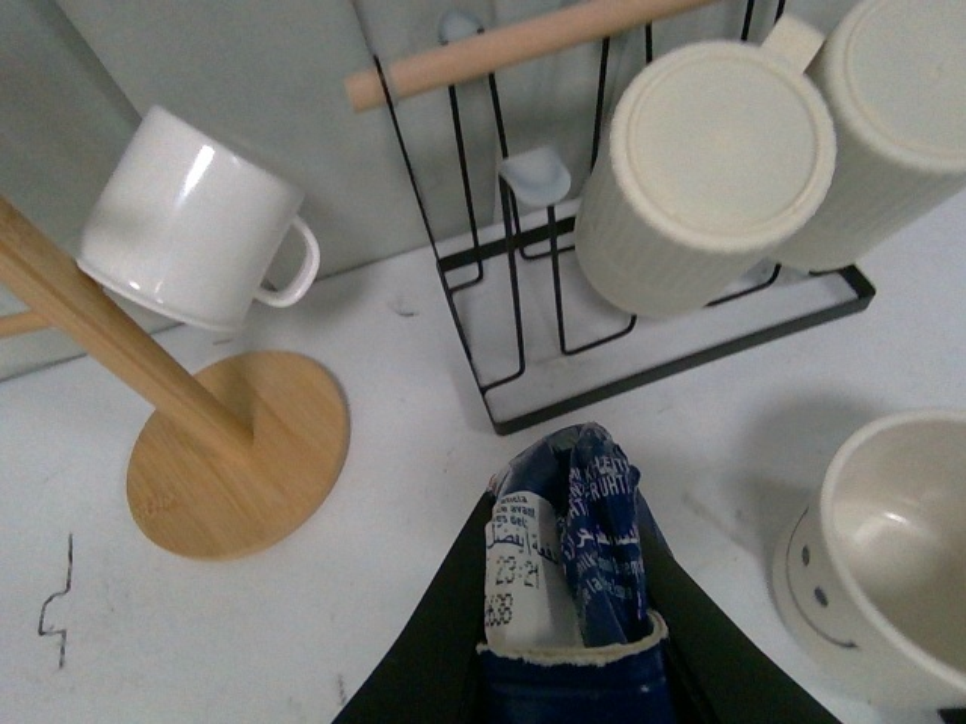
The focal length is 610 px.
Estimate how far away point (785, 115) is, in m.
0.20
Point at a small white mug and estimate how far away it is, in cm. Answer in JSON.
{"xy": [189, 219], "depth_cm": 22.2}
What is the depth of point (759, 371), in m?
0.33
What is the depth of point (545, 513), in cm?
7.8
